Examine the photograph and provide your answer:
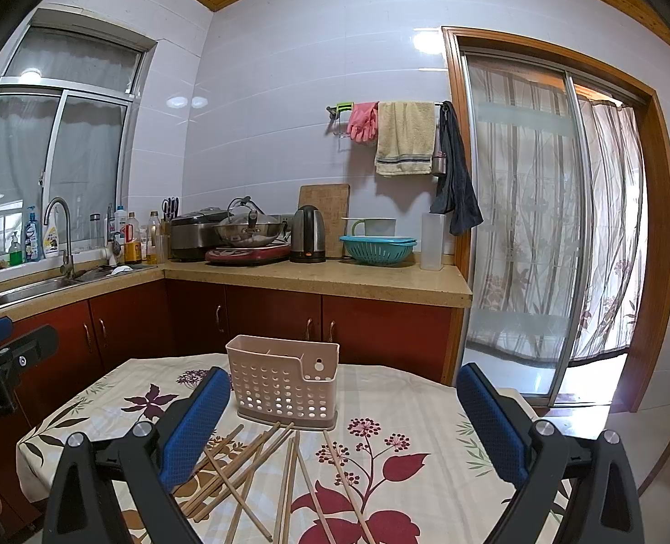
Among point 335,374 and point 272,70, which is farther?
point 272,70

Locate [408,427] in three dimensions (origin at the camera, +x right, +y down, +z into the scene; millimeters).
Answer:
(131, 276, 430)

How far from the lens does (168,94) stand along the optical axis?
4.533 ft

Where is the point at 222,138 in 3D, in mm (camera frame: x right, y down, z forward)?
(-710, -853, 1519)

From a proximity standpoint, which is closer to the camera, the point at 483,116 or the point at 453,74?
the point at 453,74

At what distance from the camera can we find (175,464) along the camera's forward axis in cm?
6.0

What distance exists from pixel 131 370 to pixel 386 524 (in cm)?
68.4

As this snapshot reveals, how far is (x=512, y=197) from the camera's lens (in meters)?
1.212

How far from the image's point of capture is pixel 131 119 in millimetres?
1226

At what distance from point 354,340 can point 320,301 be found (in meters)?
0.149

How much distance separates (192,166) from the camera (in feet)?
5.347

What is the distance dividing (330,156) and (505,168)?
92.3 cm

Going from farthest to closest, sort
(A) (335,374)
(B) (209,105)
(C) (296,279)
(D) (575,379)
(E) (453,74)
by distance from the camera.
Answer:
(B) (209,105), (D) (575,379), (E) (453,74), (C) (296,279), (A) (335,374)

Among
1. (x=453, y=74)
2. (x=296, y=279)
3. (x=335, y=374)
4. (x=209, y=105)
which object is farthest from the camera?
(x=209, y=105)

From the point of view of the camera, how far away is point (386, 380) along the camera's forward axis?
0.605 metres

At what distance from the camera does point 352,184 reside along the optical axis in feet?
4.246

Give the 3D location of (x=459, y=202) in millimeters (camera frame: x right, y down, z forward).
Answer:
(503, -293, 1040)

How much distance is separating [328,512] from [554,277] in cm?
151.4

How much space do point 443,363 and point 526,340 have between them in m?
0.938

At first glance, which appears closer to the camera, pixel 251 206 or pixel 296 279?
pixel 296 279

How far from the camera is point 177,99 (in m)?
1.466

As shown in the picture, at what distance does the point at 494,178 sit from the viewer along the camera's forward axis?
123.9 cm

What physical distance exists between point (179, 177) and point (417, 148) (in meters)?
1.537
